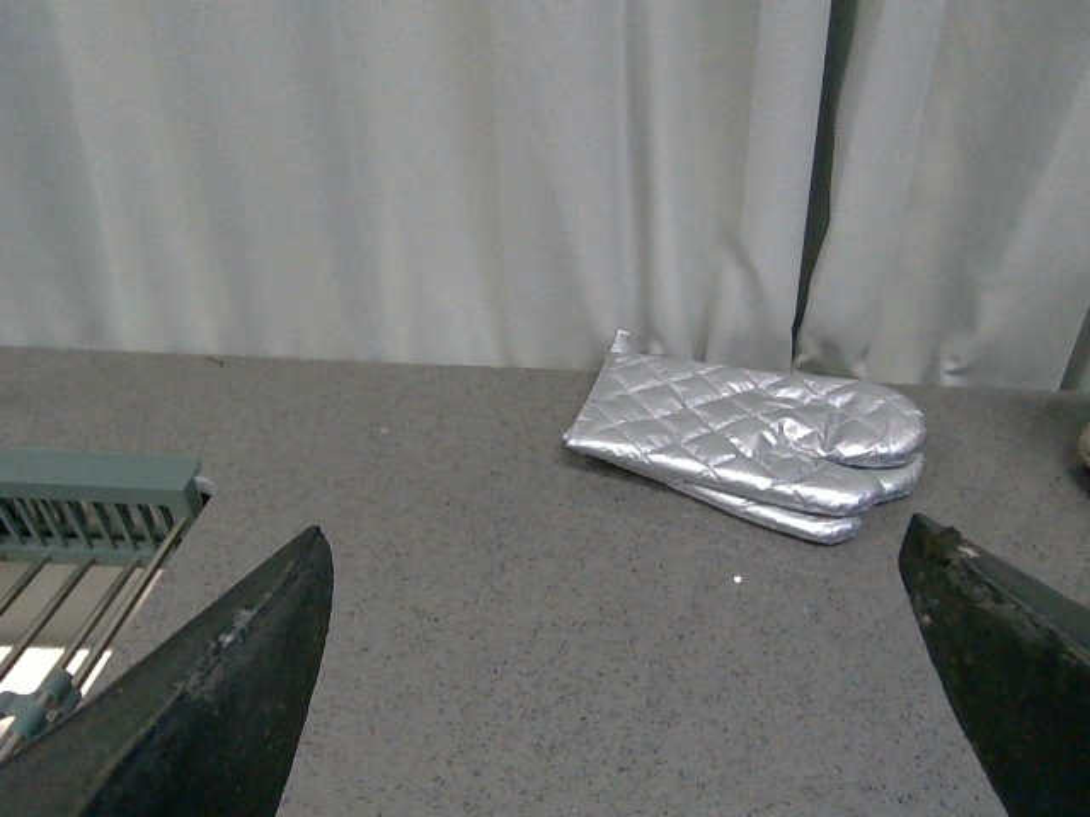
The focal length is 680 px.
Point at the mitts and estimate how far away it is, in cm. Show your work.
Location: (760, 438)
Opposite edges: (585, 405), (917, 479)
Span in the image = √((917 - 585)² + (479 - 405)²) = 340 px
Physical span ≈ 25.5 cm
Depth = focal length × physical span / span in the image = 680 × 25.5 / 340 = 51.0 cm
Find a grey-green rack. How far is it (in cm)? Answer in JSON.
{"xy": [86, 511], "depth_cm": 48.9}
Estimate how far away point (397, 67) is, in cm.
52.2
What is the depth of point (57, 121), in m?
0.554
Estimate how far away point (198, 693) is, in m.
0.067
